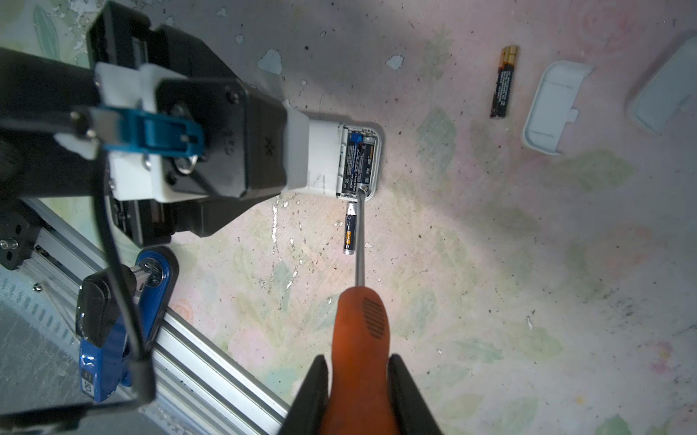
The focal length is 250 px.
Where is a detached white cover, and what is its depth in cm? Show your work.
Pixel: (553, 107)
Edge pixels: (534, 98), (577, 112)
Span in pixels = √((577 - 534)² + (112 - 98)²) = 45 px
Real span ≈ 3.1 cm
Distance = focal length × real span / span in pixels = 250 × 3.1 / 45 = 17.2 cm
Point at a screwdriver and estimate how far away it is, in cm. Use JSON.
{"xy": [362, 320], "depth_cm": 8.7}
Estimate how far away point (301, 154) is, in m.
0.103
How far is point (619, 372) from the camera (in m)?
0.208
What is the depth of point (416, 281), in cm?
21.8
